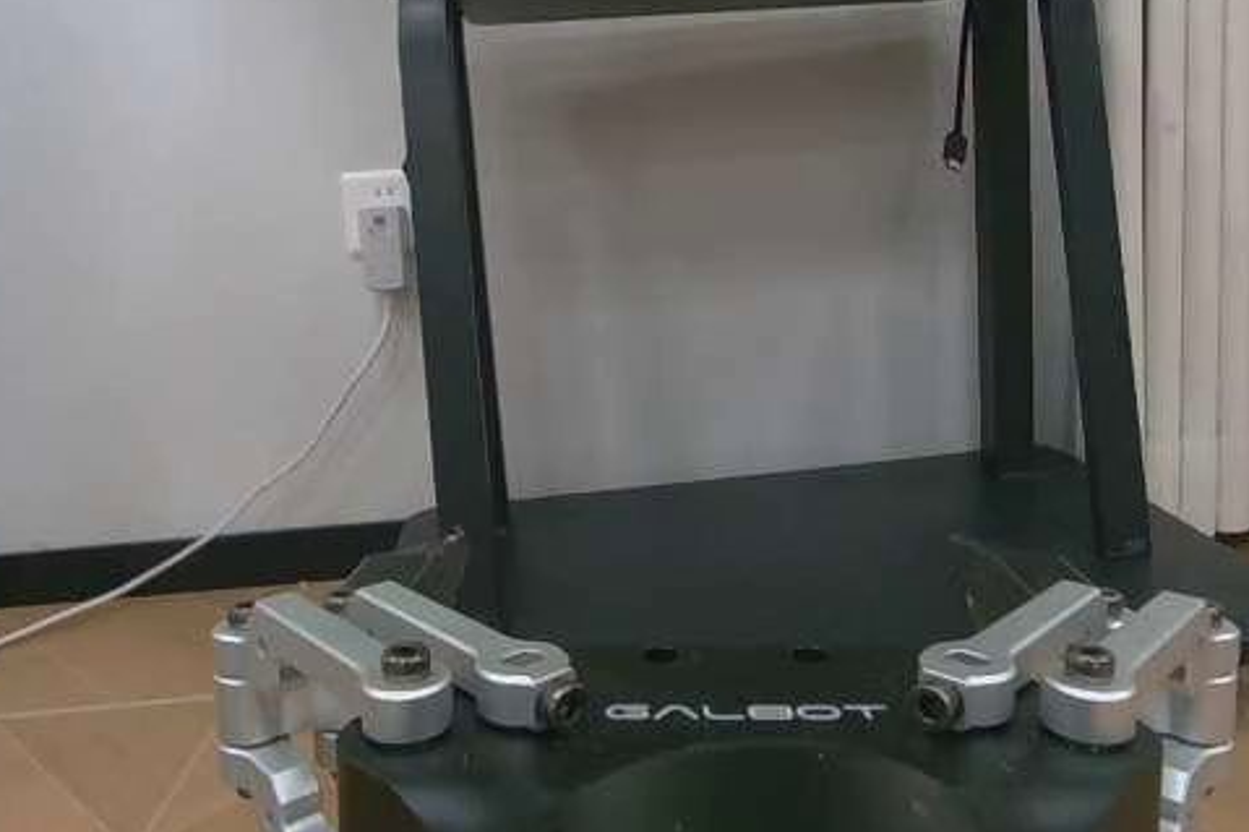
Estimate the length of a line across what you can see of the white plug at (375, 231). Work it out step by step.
Real size ≈ 12.4 cm
Endpoints: (375, 170), (375, 290)
Size in the image = 290 − 170 = 120 px
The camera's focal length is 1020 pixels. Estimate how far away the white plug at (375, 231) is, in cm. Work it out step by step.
Distance = focal length × real size / size in the image = 1020 × 12.4 / 120 = 105.4 cm
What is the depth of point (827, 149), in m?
1.077
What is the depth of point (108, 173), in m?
1.032
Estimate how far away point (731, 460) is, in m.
1.124
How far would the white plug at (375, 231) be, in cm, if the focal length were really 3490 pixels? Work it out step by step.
Distance = focal length × real size / size in the image = 3490 × 12.4 / 120 = 360.6 cm
